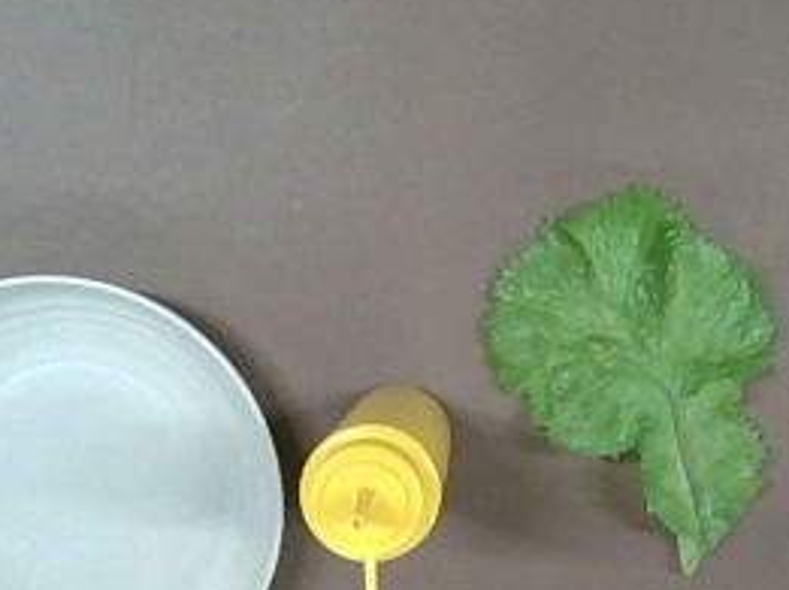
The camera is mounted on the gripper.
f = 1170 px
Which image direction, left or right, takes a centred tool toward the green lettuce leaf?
right
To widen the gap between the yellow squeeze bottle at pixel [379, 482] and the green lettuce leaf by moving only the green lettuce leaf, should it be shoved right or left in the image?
right
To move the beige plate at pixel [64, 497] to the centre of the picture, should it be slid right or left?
right
